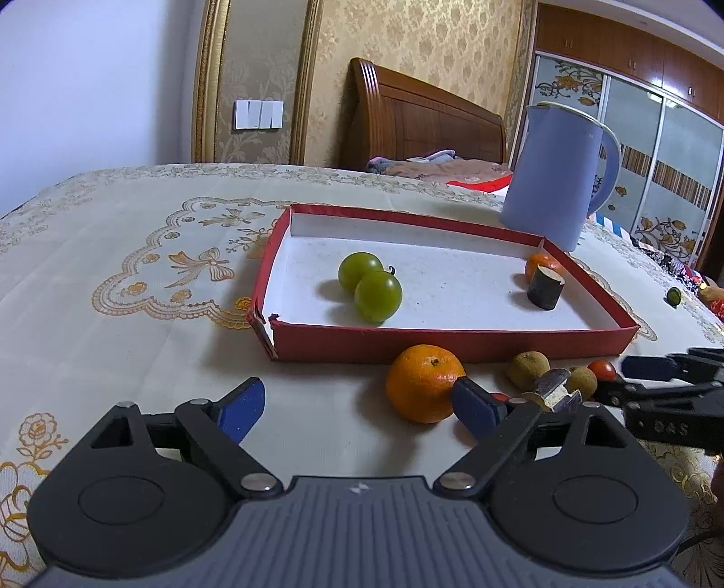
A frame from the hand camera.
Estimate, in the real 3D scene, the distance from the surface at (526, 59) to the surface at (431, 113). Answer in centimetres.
about 194.2 cm
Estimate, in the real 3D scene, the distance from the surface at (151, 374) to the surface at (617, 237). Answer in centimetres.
about 100.4 cm
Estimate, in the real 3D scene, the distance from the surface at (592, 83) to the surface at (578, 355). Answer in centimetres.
about 387.2 cm
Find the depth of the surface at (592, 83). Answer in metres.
about 2.351 m
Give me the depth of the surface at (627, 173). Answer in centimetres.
about 246.6 cm
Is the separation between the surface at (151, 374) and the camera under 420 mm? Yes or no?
yes
